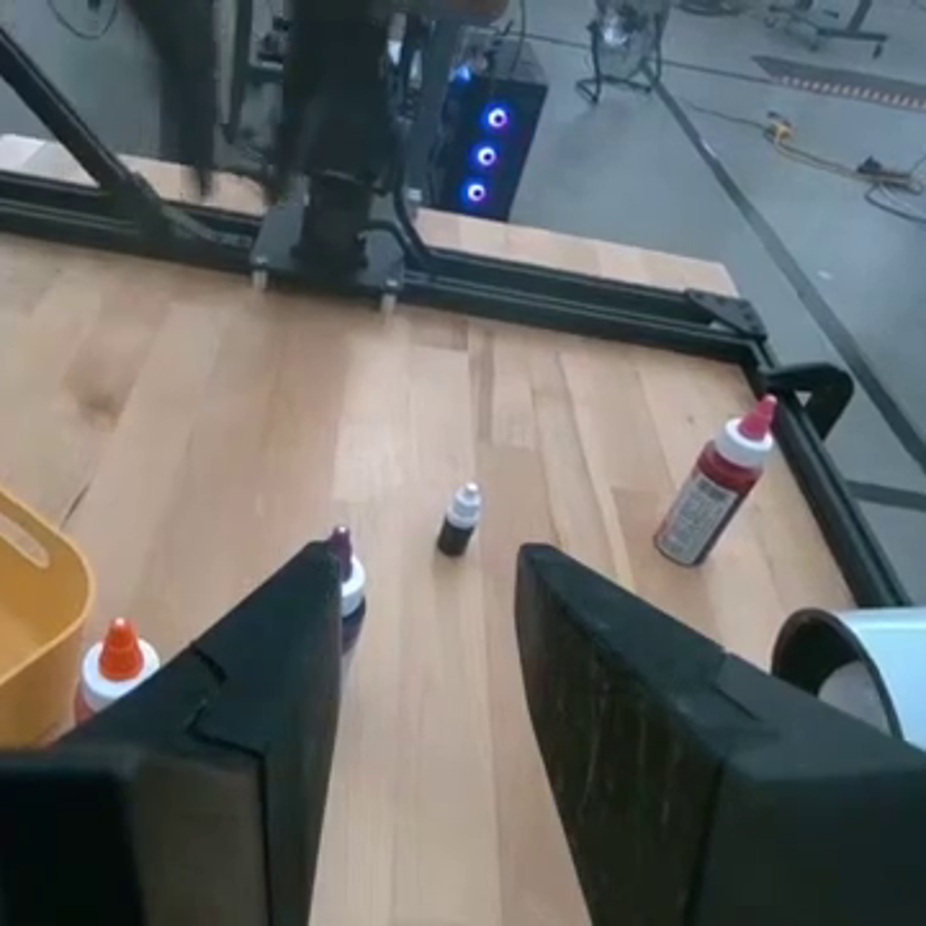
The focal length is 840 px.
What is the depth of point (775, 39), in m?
4.511
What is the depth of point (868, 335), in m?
2.688
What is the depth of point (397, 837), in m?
0.361
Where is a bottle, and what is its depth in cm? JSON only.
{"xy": [724, 474], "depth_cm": 48.2}
